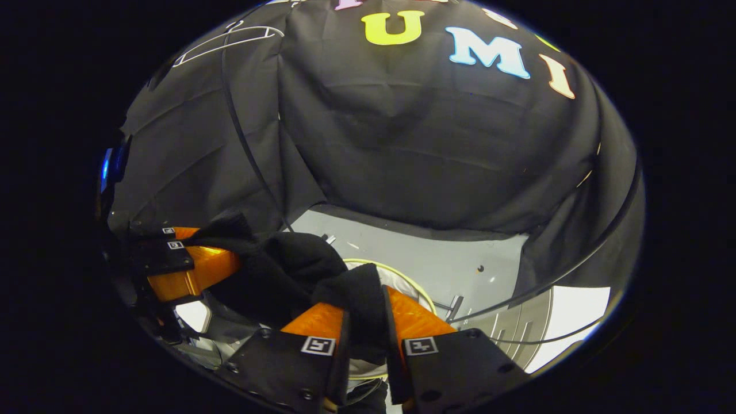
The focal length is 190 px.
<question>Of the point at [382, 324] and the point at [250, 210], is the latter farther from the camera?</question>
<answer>yes</answer>
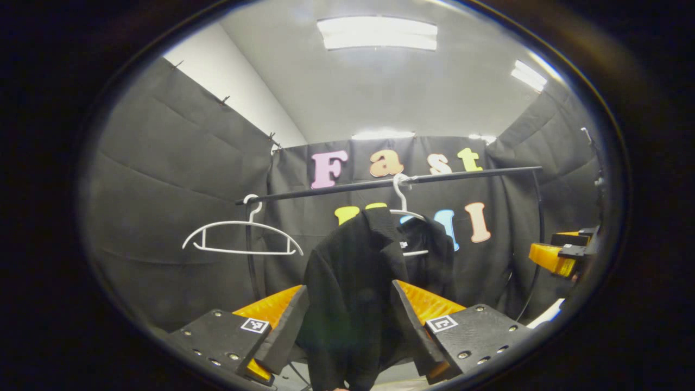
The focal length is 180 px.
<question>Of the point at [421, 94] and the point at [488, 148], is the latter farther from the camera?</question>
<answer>no</answer>
